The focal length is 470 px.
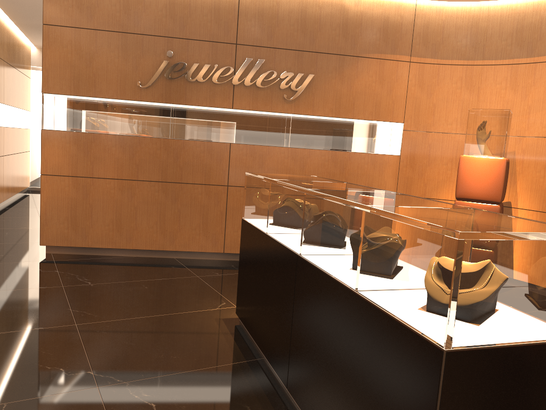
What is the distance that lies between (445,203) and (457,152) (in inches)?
153

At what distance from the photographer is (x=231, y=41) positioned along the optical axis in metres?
5.52

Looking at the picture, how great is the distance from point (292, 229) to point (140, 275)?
9.02ft

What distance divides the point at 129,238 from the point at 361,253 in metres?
4.22

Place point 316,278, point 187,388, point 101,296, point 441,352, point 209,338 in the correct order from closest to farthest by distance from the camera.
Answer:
point 441,352 < point 316,278 < point 187,388 < point 209,338 < point 101,296

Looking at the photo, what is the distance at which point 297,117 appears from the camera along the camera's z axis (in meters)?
5.74

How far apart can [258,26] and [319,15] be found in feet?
2.43

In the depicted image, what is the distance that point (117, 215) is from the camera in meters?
5.60

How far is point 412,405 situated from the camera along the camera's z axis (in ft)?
5.27

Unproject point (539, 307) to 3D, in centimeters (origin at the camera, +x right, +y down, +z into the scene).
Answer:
(89, 34, 157)

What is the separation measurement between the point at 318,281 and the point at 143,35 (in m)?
4.16

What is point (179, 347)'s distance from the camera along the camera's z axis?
130 inches

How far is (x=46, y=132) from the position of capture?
538 centimetres

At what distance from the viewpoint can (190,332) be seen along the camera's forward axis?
358cm

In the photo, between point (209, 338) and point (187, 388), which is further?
point (209, 338)

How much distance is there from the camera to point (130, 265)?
5334 mm

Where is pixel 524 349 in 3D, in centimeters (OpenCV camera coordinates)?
(83, 48, 157)

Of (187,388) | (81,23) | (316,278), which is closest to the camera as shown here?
(316,278)

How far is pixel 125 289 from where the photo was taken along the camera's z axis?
450 cm

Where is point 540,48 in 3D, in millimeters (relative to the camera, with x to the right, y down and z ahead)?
(3013, -1760, 5317)

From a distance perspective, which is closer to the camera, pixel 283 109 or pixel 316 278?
pixel 316 278

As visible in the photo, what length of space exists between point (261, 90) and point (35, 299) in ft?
10.8

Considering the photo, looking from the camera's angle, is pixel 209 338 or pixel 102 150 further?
pixel 102 150
